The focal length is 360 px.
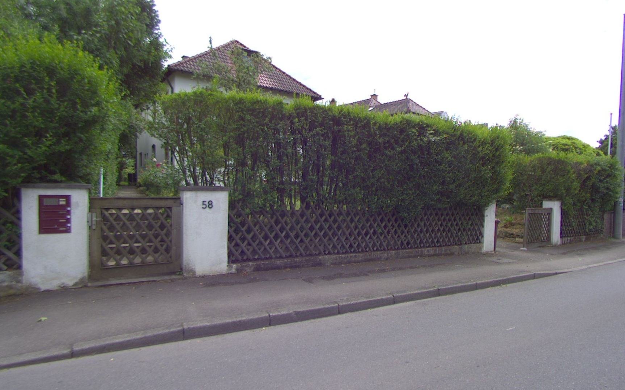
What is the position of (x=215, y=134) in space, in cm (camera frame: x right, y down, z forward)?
(-159, -95, 584)

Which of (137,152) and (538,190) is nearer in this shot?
(538,190)

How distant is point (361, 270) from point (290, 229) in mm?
1794

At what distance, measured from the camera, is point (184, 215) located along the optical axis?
18.3 feet

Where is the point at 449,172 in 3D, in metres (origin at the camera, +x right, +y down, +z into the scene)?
(3.19, -0.50, 8.34)

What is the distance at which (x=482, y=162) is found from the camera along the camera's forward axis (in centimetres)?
915

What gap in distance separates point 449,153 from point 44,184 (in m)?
7.79

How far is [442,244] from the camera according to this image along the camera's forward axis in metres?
9.06

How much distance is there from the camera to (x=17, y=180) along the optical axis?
16.0 ft

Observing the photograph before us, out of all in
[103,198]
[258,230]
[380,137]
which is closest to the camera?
[258,230]

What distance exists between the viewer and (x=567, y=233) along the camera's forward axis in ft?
42.4

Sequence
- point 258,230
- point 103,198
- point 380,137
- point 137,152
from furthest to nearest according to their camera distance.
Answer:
1. point 137,152
2. point 103,198
3. point 380,137
4. point 258,230

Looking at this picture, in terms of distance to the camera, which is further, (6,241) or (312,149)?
(312,149)

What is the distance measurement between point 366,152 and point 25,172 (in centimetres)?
624

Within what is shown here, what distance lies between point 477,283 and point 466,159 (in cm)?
322

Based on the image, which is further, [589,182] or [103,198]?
[589,182]

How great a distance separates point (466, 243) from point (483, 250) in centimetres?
54

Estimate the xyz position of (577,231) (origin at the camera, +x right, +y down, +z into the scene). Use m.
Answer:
(9.87, 1.31, 13.33)

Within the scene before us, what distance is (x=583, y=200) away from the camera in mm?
13412

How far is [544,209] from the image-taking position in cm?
1180

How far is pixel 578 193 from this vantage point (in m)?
13.1

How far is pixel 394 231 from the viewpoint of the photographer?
26.0ft

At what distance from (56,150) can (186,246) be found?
216 cm
